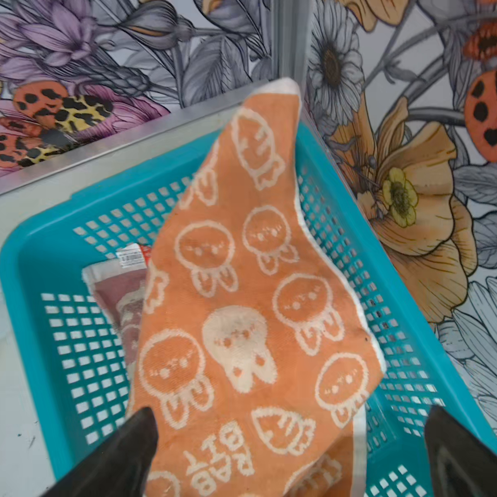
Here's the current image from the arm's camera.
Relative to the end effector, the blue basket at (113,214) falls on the left.
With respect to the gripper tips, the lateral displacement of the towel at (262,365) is 2 centimeters to the left.
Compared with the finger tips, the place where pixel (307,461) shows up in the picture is lower.
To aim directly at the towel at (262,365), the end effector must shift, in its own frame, down.
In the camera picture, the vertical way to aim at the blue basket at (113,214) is up.
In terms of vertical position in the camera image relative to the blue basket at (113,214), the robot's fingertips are further down.
